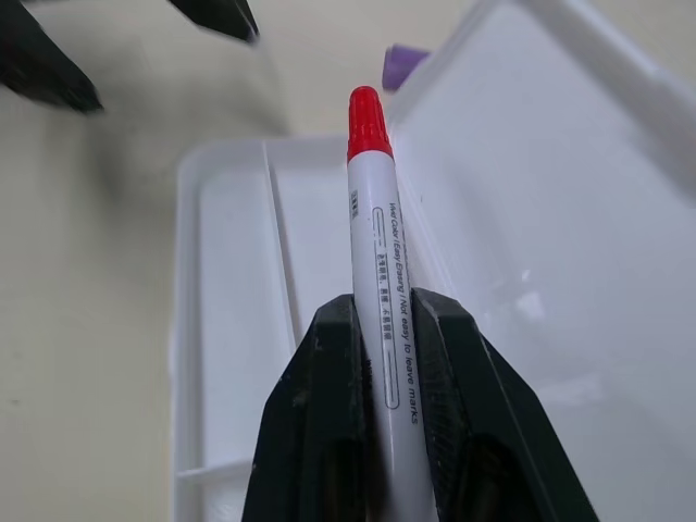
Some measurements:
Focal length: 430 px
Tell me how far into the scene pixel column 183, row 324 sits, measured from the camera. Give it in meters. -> 0.158 m, roughly.
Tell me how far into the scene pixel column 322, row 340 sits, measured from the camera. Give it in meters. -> 0.073 m, roughly.
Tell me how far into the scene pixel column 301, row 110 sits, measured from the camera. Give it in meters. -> 0.243 m, roughly.
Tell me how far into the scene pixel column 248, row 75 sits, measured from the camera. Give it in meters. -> 0.258 m, roughly.
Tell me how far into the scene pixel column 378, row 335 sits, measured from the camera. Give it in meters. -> 0.084 m, roughly.
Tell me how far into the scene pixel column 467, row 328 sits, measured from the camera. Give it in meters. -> 0.073 m, roughly.
